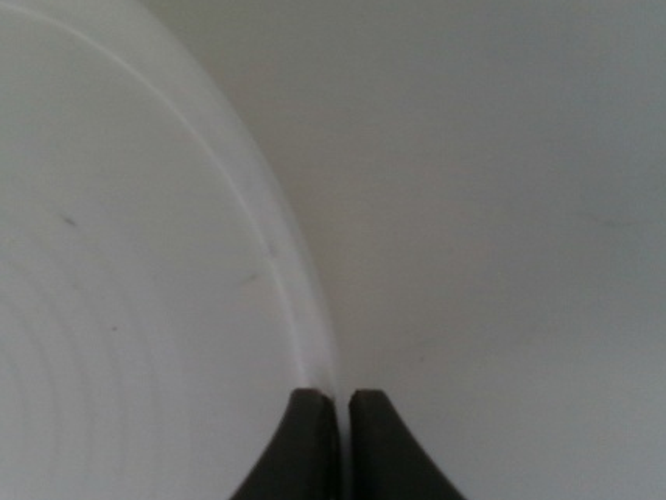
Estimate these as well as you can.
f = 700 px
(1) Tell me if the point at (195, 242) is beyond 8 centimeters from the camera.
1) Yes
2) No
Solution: 1
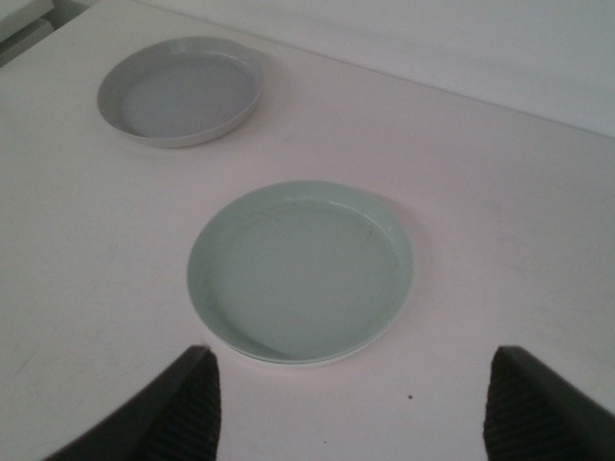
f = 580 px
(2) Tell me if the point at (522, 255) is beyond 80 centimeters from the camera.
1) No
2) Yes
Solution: 1
